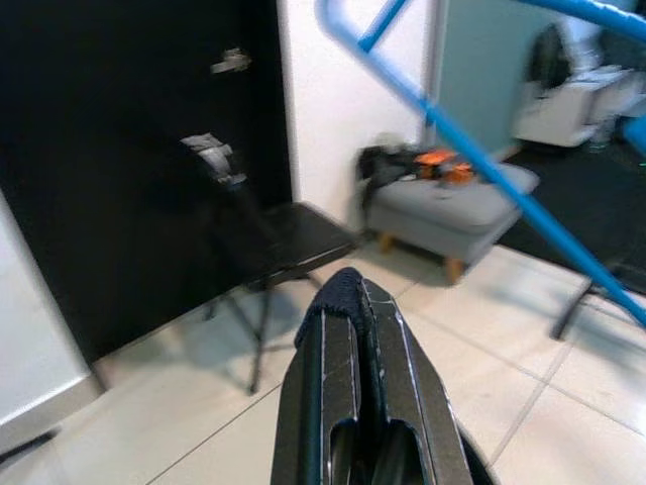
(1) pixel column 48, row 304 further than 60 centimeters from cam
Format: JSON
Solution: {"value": true}
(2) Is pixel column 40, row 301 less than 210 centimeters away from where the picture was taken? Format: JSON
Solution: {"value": true}
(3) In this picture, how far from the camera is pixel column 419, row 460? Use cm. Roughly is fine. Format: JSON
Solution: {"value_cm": 7}
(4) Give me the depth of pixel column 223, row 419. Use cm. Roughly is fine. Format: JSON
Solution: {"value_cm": 101}
